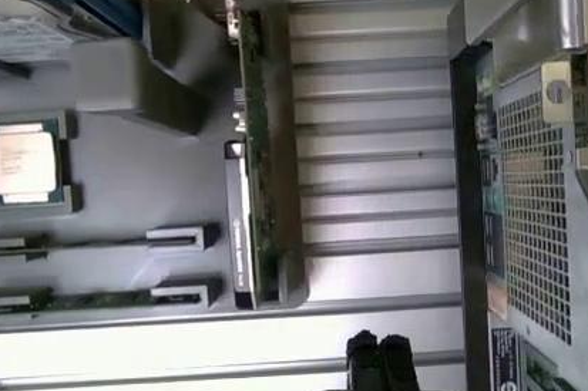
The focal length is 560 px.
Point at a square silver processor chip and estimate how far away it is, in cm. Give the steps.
Position in the image: (20, 152)
Endpoints: (20, 124), (23, 202)
Apparent size = sqrt((23 - 20)^2 + (202 - 124)^2) = 78 px
Actual size: about 4.9 cm
Distance = focal length * actual size / apparent size = 560 * 4.9 / 78 = 35.2 cm
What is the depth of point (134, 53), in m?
0.221
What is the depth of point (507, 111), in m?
0.299
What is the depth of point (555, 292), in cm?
24.8
